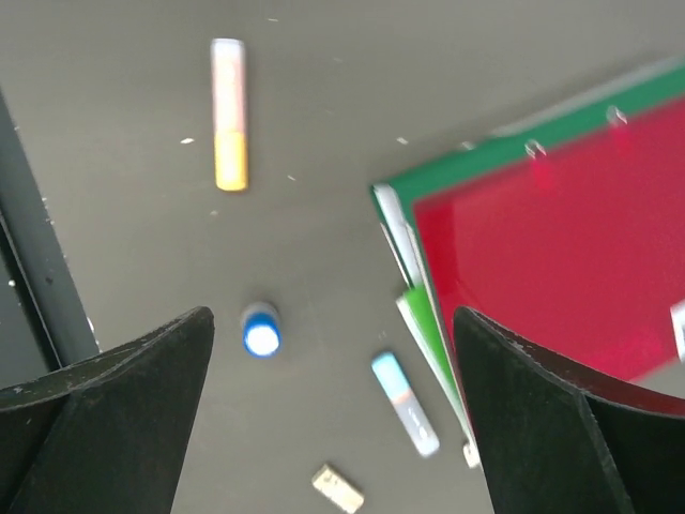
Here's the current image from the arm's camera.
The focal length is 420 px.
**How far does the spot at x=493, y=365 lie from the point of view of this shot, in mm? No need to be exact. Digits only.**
112

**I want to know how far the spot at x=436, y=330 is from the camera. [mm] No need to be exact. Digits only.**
387

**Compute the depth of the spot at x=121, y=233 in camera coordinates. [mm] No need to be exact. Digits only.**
341

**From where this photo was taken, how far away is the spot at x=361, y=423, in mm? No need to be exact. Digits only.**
409

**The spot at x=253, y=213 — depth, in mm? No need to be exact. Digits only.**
361

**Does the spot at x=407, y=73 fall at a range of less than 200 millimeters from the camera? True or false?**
false

